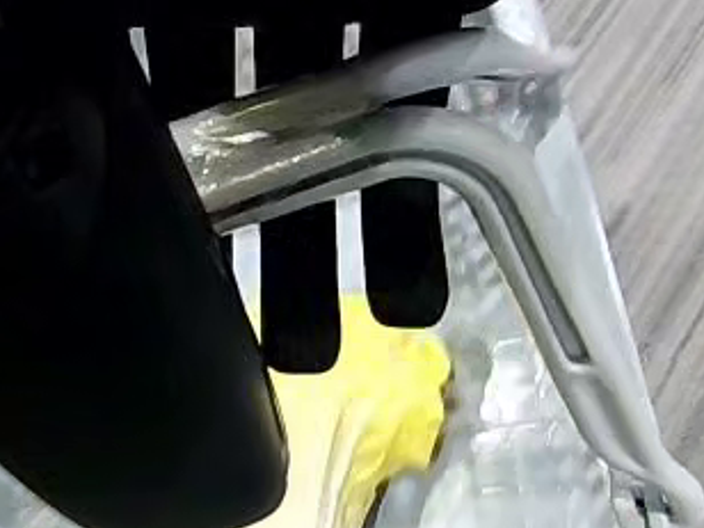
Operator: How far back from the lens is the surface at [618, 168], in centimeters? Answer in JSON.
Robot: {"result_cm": 78.3}
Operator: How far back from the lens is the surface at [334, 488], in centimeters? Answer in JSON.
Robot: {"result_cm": 37.9}
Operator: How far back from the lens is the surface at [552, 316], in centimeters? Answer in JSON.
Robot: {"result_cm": 12.0}
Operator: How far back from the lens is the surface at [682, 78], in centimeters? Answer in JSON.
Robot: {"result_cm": 82.4}
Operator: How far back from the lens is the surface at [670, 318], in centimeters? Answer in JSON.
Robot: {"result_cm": 68.9}
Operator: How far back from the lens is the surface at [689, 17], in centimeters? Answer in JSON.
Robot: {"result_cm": 86.7}
